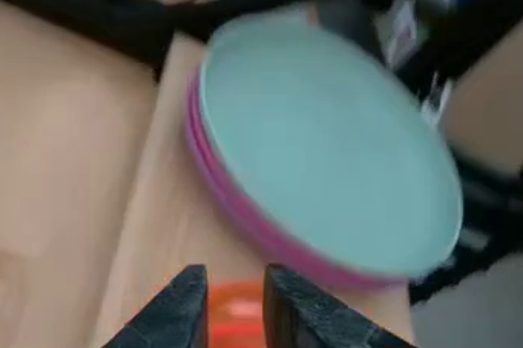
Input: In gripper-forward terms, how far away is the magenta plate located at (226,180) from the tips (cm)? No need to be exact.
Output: 16 cm
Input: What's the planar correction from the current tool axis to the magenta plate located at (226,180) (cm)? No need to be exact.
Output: Right 1 cm, then down 2 cm
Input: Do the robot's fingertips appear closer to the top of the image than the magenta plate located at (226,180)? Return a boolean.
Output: False
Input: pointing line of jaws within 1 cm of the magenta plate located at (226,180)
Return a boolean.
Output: False
